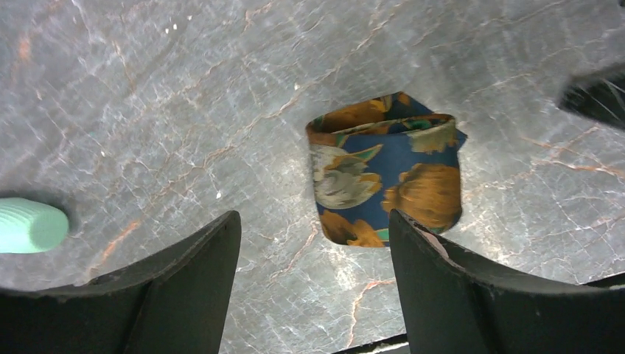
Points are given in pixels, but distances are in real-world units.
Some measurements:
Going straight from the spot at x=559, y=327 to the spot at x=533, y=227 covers 22 centimetres.
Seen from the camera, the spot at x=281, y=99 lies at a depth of 24 centimetres.
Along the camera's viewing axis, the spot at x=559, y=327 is 5 centimetres out.
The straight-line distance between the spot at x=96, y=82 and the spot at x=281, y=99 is 15 centimetres.
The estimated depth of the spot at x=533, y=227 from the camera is 23 centimetres.
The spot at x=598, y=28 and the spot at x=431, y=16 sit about 10 centimetres from each other.
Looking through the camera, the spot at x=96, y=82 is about 26 centimetres away.
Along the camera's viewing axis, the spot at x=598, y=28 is 20 centimetres out.
